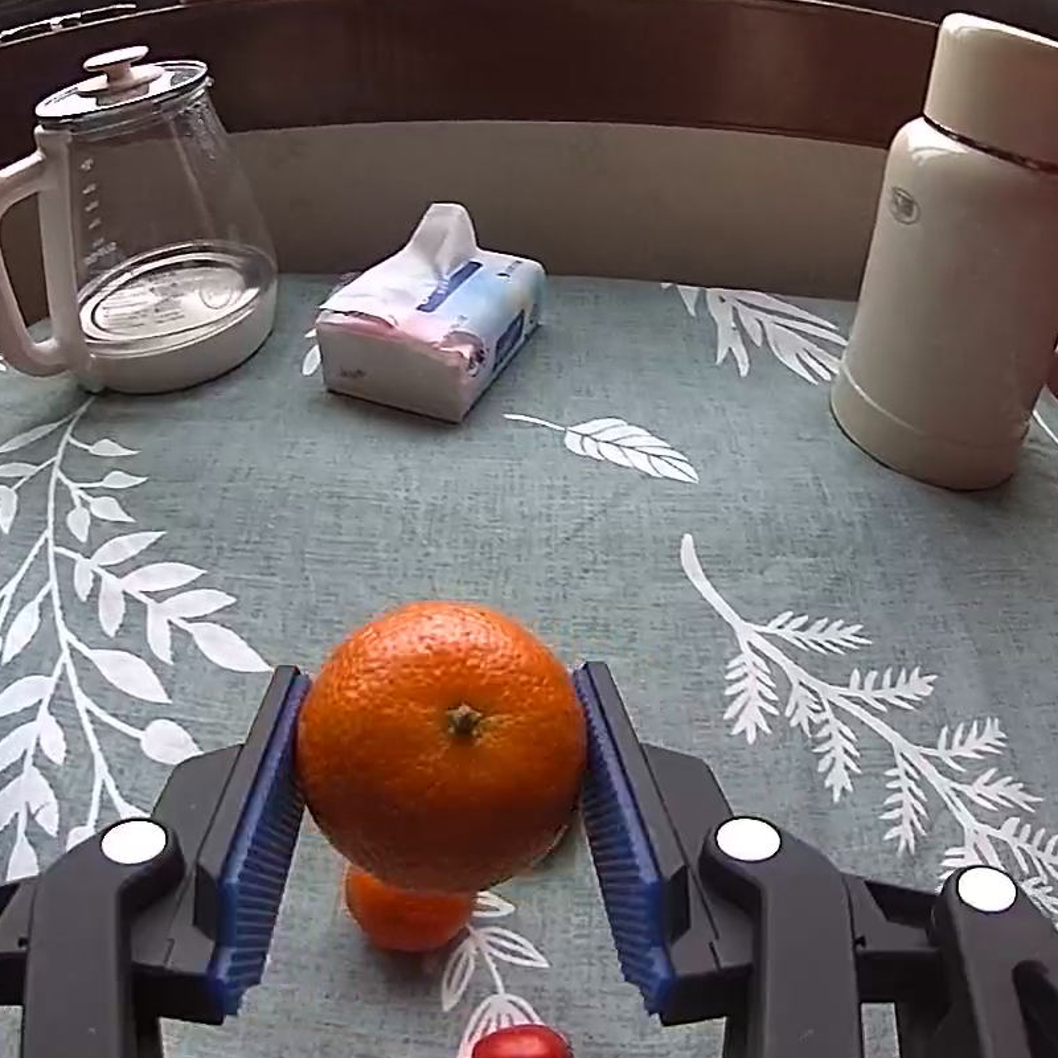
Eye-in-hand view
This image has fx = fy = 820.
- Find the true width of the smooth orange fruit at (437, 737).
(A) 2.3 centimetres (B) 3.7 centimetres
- (B) 3.7 centimetres
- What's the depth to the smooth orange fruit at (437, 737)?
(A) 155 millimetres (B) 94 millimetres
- (B) 94 millimetres
